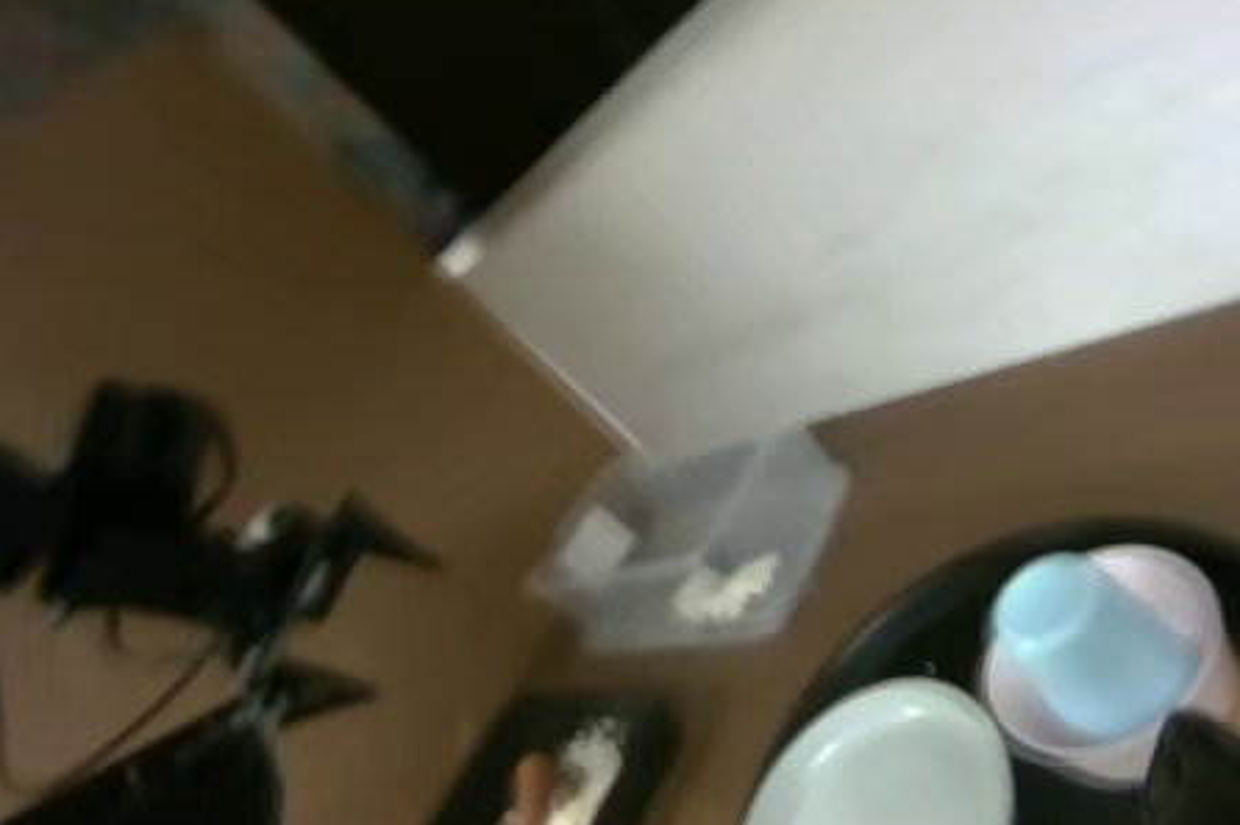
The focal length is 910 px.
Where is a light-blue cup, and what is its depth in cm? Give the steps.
Pixel: (1107, 662)
Endpoints: (1043, 699), (1133, 597)
Span in the image = sqrt((1133 - 1043)^2 + (699 - 597)^2) = 136 px
Real span ≈ 6.3 cm
Depth = focal length * real span / span in the image = 910 * 6.3 / 136 = 42.2 cm
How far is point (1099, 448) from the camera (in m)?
0.609
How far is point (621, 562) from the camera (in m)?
0.991
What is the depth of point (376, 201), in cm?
106.0
